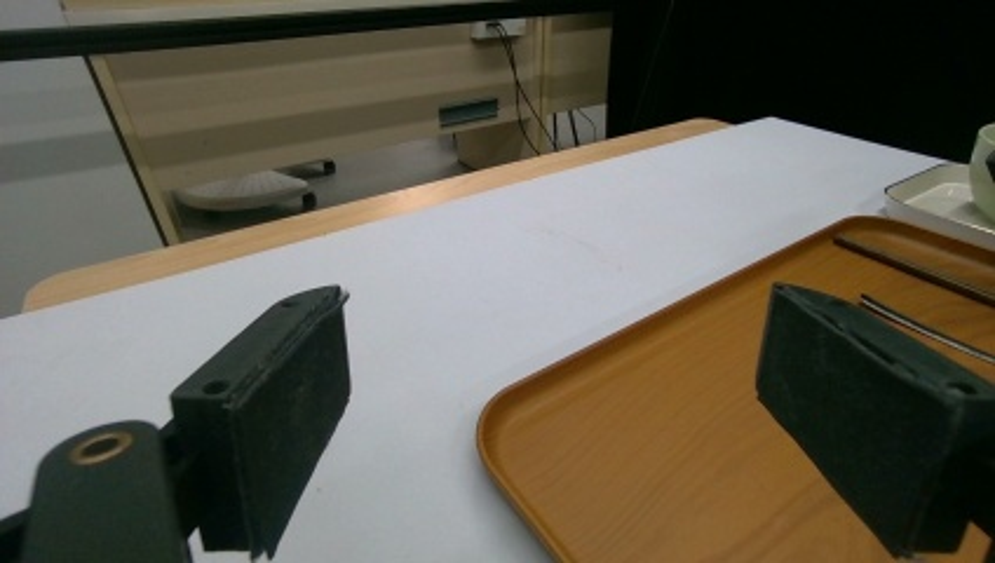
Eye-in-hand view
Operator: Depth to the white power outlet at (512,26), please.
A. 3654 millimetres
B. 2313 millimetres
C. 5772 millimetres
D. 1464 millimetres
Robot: D
